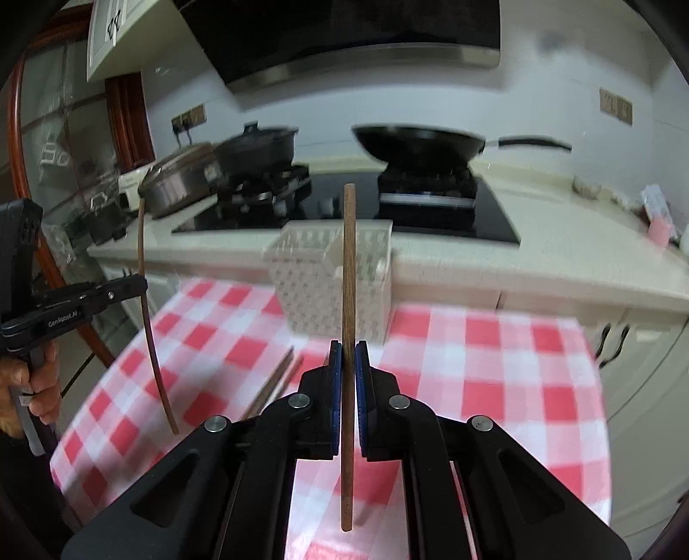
| the surface at <188, 366> observed depth | 357 millimetres |
| the surface at <229, 167> depth beyond the surface at <310, 503> | 406 millimetres |
| which nearer the surface at <337, 301> or the surface at <308, 81> | the surface at <337, 301> |
| nearer to lens (the surface at <365, 75> / the surface at <272, 374>) | the surface at <272, 374> |
| estimated 3D distance, the surface at <337, 301> to the surface at <308, 81> | 842 millimetres |
